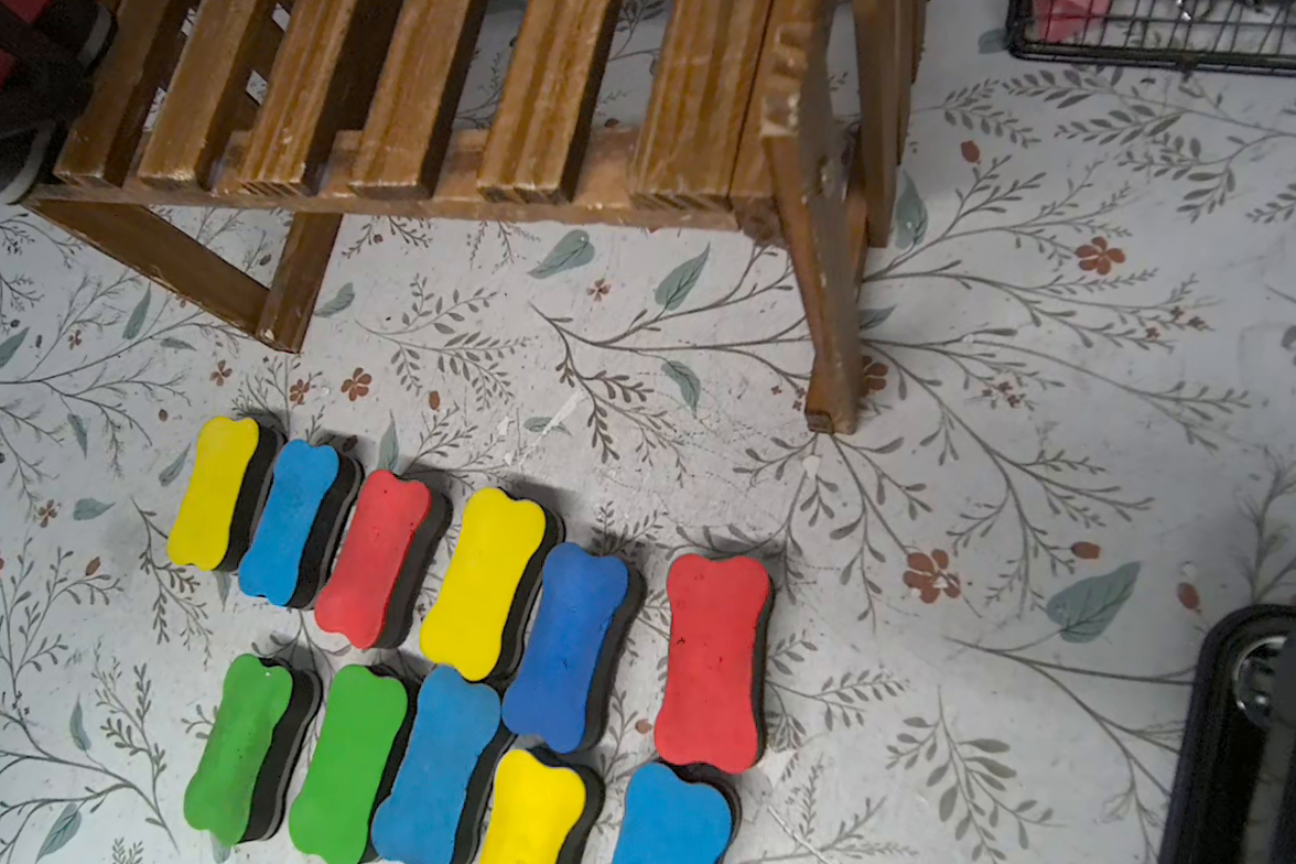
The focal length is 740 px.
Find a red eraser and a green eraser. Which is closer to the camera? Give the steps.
Red eraser: at (706, 731), depth ≈ 26.3 cm
Green eraser: at (354, 758), depth ≈ 30.8 cm
Comparison: 26.3 < 30.8
Closer: red eraser
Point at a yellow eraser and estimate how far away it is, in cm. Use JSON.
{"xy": [479, 606], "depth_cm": 30.7}
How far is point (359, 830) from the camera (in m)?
0.30
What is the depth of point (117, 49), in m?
0.24
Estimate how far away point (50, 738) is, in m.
0.39
